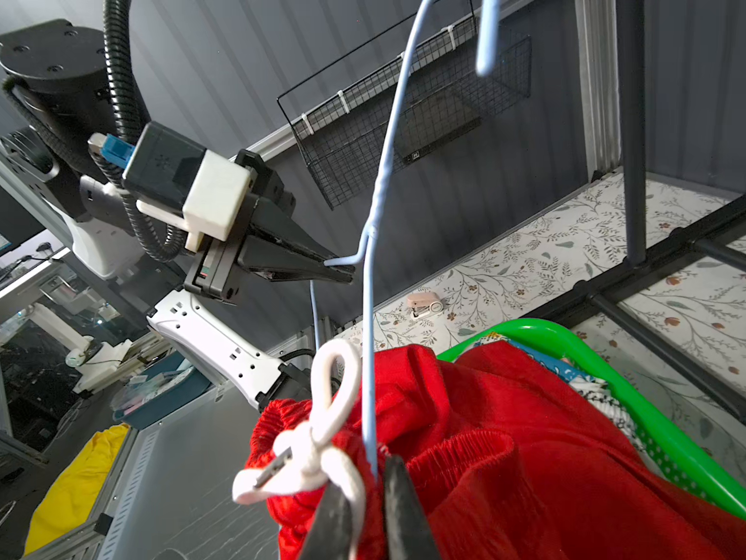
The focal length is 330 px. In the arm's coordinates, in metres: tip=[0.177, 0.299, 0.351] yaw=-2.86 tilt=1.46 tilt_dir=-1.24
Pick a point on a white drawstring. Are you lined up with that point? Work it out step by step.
White drawstring: at (309, 457)
Spot straight below the gripper: (376, 474)
Error right in the image: about -0.009 m
Error up in the image: about -0.005 m, ignoring height (the point only appears above the landing spot because of the viewpoint)
Image right, in the arm's axes = (cos(yaw), sin(yaw)) = (cos(-2.86), sin(-2.86)) = (-0.961, -0.278)
Image up, in the arm's axes = (-sin(yaw), cos(yaw)) = (0.278, -0.961)
Move = error right * image right + error up * image up = -0.009 * (-0.961, -0.278) + (-0.005) * (0.278, -0.961) = (0.007, 0.007) m
Goal = tip + move = (0.177, 0.299) + (0.007, 0.007) = (0.184, 0.306) m
Length of the move = sqrt(0.007^2 + 0.007^2) = 0.010 m
Lined up (within 0.02 m)? 0.010 < 0.02, so yes
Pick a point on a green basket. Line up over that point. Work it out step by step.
Green basket: at (679, 445)
Spot straight below the gripper: (376, 474)
Error right in the image: about 0.160 m
Error up in the image: about 0.105 m
Image right, in the arm's axes = (cos(yaw), sin(yaw)) = (cos(-2.86), sin(-2.86)) = (-0.961, -0.278)
Image up, in the arm's axes = (-sin(yaw), cos(yaw)) = (0.278, -0.961)
Move = error right * image right + error up * image up = 0.160 * (-0.961, -0.278) + 0.105 * (0.278, -0.961) = (-0.125, -0.145) m
Goal = tip + move = (0.177, 0.299) + (-0.125, -0.145) = (0.052, 0.154) m
Length of the move = sqrt((-0.125)^2 + (-0.145)^2) = 0.191 m
Lined up before moving (within 0.02 m)? 0.191 >= 0.02, so no
